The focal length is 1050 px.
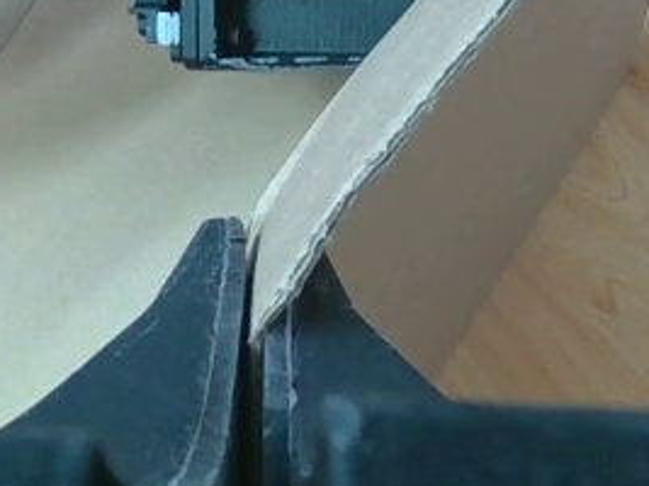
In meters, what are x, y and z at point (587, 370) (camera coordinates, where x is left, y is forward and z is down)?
(-0.074, 0.309, 0.035)

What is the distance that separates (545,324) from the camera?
12.47 inches

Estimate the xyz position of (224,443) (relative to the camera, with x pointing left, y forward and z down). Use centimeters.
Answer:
(0.7, 7.8, 1.5)

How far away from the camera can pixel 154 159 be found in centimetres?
38.5

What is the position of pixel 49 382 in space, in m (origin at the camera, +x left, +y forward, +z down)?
(0.099, 0.378, 0.050)

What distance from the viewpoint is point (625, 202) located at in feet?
1.039

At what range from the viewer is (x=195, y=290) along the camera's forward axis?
0.115m

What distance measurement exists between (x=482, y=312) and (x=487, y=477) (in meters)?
0.294

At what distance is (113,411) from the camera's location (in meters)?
0.083

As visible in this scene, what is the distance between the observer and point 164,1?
11.21 inches

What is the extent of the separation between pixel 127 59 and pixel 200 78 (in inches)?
1.50

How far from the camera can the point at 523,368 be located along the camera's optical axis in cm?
31.6

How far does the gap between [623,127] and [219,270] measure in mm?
229

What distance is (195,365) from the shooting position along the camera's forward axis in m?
0.093

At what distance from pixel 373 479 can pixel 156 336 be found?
0.222ft

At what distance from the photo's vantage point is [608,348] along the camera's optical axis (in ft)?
1.011

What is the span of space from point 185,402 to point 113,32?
35.3cm
